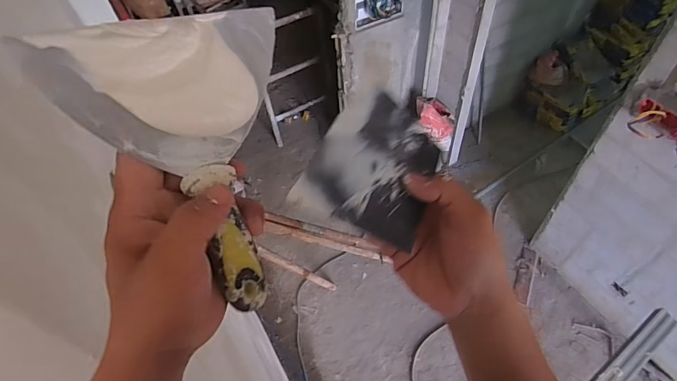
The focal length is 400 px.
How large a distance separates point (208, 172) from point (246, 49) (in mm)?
86

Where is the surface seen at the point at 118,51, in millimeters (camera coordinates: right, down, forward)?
(-119, -76, 228)

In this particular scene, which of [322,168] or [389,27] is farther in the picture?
[389,27]

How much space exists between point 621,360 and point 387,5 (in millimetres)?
2177

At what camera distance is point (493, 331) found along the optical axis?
311 millimetres

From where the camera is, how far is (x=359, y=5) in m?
2.349

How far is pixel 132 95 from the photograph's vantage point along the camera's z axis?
239 mm

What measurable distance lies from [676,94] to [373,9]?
1.643m

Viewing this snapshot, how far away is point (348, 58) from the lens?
2.502 m

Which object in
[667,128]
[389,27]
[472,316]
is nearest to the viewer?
[472,316]

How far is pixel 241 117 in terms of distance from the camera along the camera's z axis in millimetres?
269

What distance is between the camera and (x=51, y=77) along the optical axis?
8.93 inches

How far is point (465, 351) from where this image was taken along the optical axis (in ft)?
1.085

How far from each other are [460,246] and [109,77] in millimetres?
253

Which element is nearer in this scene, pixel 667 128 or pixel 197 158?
pixel 197 158

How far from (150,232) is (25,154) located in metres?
0.265

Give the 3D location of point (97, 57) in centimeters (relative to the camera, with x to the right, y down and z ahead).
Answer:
(-12.8, -7.2, 22.6)

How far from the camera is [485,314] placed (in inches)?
12.11

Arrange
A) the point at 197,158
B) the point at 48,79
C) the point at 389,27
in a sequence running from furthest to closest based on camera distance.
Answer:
the point at 389,27 → the point at 197,158 → the point at 48,79

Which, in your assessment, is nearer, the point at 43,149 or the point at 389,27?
the point at 43,149

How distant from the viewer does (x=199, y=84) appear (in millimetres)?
252

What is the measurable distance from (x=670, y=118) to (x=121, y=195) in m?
2.148

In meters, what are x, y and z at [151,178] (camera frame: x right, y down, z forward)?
(-0.112, -0.008, 0.256)
